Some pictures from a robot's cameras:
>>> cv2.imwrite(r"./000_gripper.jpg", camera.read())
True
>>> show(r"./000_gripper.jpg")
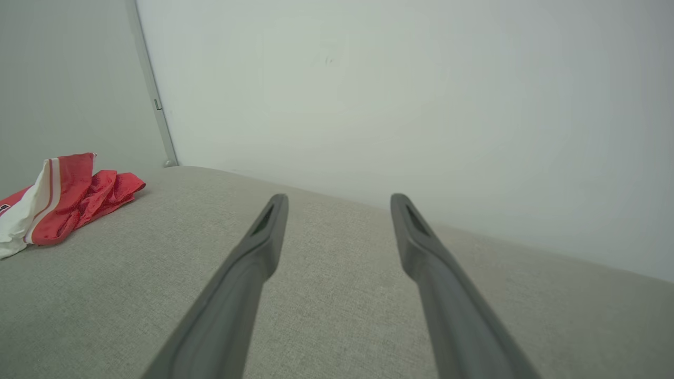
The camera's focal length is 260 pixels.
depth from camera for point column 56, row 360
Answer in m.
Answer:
0.226 meters.
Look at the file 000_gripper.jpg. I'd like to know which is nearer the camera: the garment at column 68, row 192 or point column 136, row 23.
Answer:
The garment at column 68, row 192.
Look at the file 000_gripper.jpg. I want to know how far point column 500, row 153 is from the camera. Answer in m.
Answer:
0.514 meters.
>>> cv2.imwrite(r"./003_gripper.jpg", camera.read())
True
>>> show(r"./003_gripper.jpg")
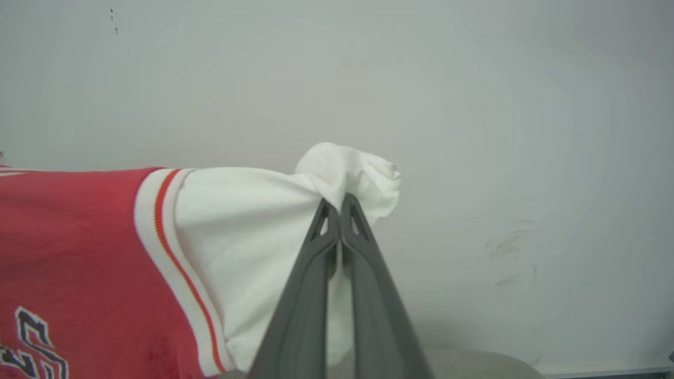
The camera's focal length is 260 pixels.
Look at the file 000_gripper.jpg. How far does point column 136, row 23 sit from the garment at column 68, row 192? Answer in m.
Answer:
0.656 meters.
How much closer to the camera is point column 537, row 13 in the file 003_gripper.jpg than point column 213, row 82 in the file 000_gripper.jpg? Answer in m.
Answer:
0.391 meters.
